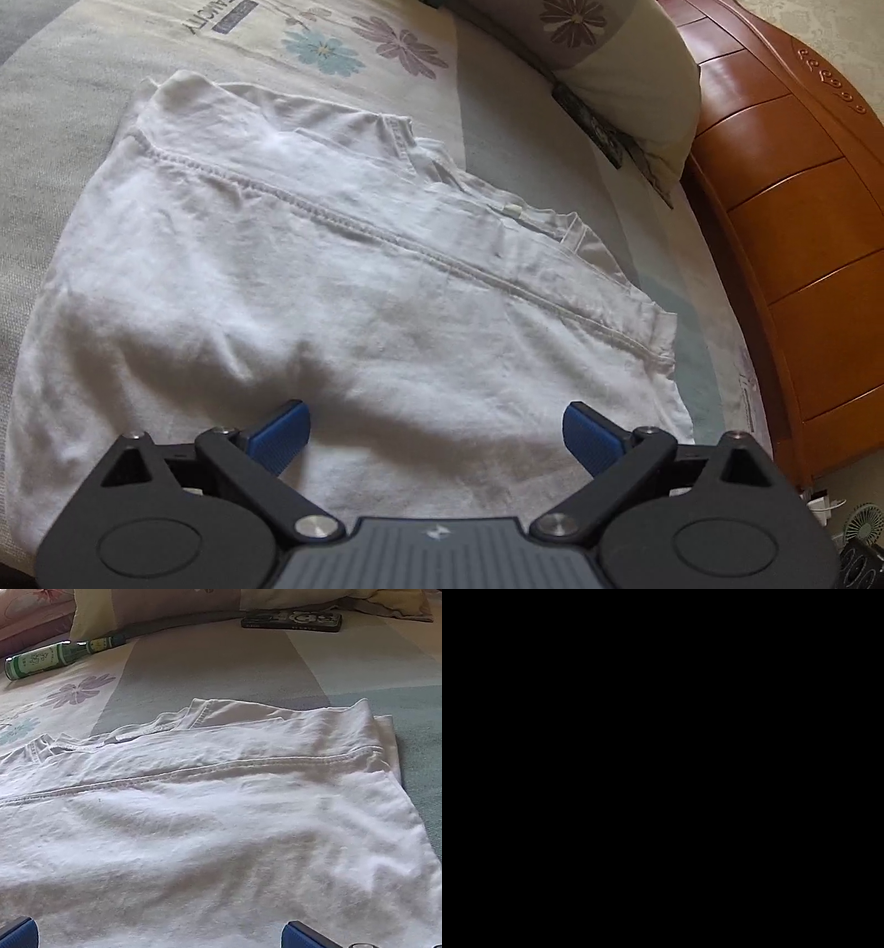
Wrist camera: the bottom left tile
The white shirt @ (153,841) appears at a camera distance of 225 mm.
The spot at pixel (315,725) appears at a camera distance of 295 mm.
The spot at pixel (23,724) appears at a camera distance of 464 mm.
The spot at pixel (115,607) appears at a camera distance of 650 mm.
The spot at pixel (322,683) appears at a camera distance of 386 mm.
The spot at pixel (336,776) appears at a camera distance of 252 mm.
